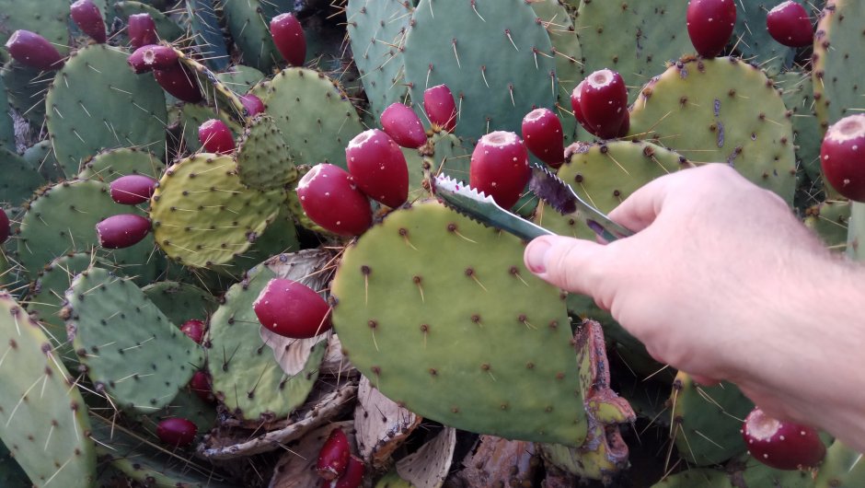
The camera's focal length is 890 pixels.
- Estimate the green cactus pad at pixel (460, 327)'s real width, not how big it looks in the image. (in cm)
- 14.9 centimeters.
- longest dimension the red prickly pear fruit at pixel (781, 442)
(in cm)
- 5.8 centimeters.
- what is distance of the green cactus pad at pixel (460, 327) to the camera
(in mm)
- 662 millimeters.
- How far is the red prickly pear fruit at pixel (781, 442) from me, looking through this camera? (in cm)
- 58.7 centimeters.
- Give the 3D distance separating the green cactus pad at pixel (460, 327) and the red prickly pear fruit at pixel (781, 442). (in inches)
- 9.2 inches.
